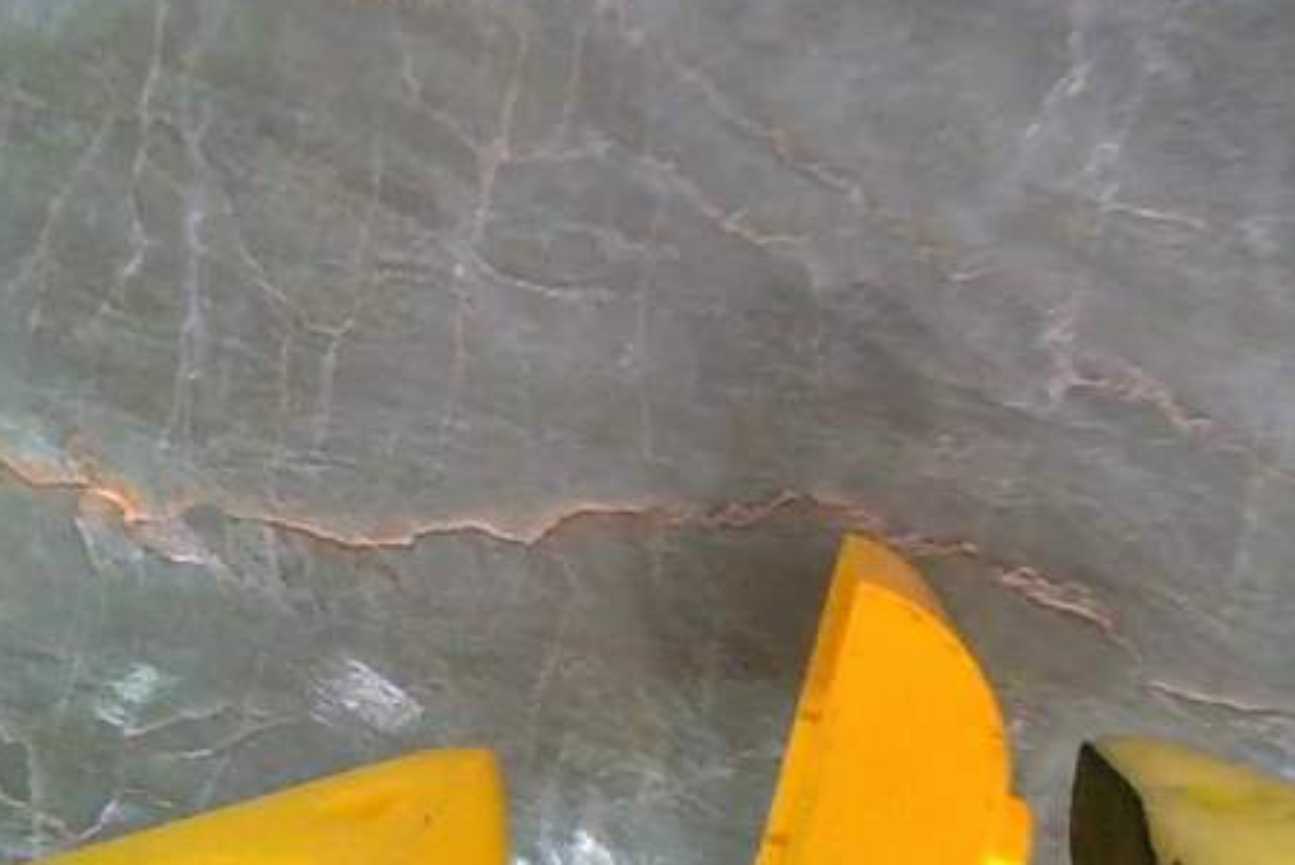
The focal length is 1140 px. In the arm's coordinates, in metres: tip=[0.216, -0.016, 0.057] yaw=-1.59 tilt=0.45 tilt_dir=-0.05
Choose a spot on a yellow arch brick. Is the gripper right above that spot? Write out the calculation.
Yellow arch brick: at (885, 828)
Going straight down, the gripper lands at: (771, 660)
Gap right in the picture ≈ 0.011 m
Gap up in the picture ≈ -0.010 m
Picture right, in the arm's axes = (cos(yaw), sin(yaw)) = (cos(-1.59), sin(-1.59)) = (-0.019, -1.000)
Picture up, in the arm's axes = (-sin(yaw), cos(yaw)) = (1.000, -0.019)
Move = gap right · picture right + gap up · picture up = 0.011 · (-0.019, -1.000) + (-0.010) · (1.000, -0.019) = (-0.010, -0.011) m
Target = tip + move = (0.216, -0.016) + (-0.010, -0.011) = (0.206, -0.027) m
Length of the move = √((-0.010)² + (-0.011)²) = 0.015 m
Lined up (within 0.02 m)? 0.015 < 0.02, so yes
